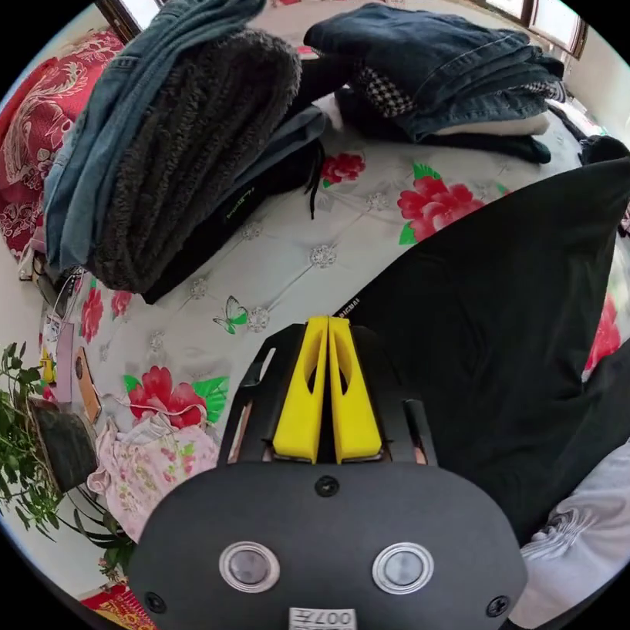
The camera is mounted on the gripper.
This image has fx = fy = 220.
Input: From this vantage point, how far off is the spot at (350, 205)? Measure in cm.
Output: 35.1
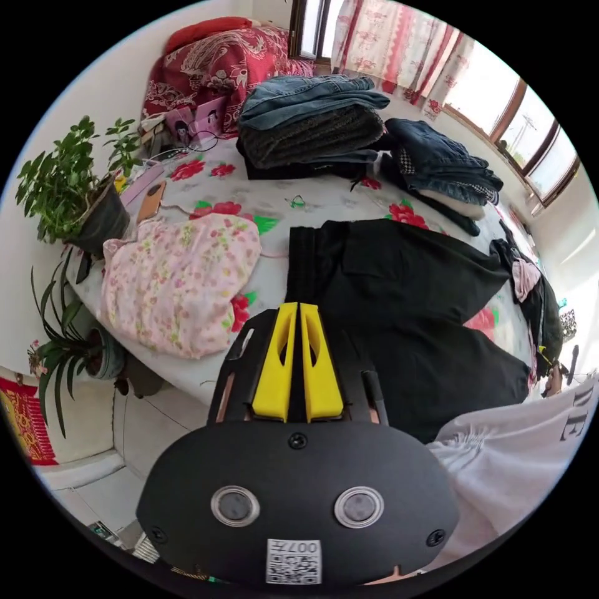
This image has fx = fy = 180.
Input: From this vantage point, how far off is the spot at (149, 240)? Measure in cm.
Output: 33.5
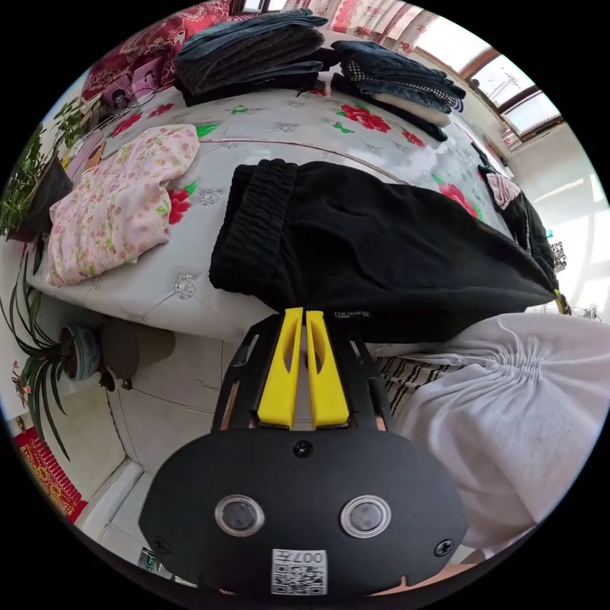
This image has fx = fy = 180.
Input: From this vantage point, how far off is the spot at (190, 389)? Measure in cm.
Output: 101.1
